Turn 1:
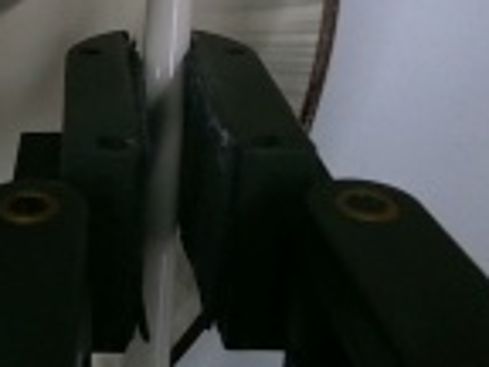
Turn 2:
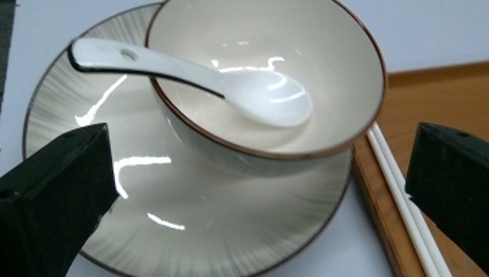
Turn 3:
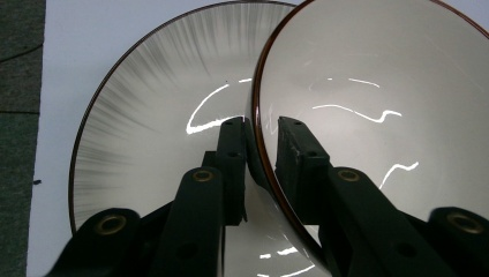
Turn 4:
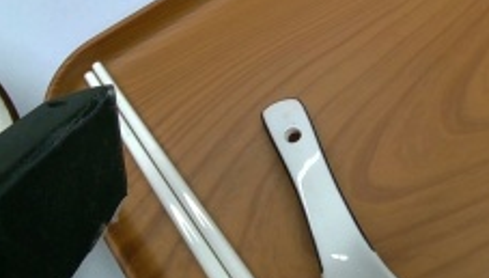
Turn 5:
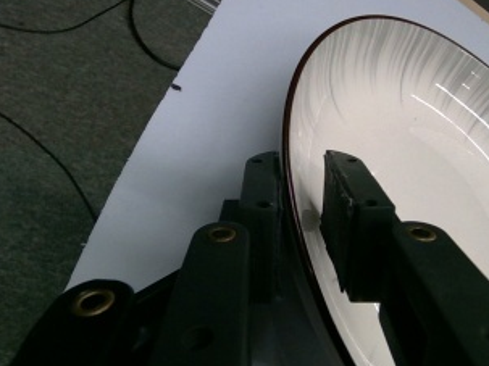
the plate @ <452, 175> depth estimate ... 15 centimeters
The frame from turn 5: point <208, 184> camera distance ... 11 centimeters
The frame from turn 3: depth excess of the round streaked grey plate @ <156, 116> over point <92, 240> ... 8 centimeters
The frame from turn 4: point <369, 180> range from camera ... 17 centimeters
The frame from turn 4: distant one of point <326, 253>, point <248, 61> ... Point <248, 61>
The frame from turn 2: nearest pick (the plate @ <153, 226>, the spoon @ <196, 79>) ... The spoon
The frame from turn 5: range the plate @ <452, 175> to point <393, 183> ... 4 centimeters
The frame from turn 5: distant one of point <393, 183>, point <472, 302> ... Point <393, 183>
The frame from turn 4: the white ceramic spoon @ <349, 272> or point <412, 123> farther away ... Point <412, 123>
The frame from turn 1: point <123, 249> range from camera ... 8 centimeters
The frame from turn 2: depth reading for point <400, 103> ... 23 centimeters
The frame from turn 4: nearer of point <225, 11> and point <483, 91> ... Point <483, 91>
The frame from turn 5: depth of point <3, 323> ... 60 centimeters
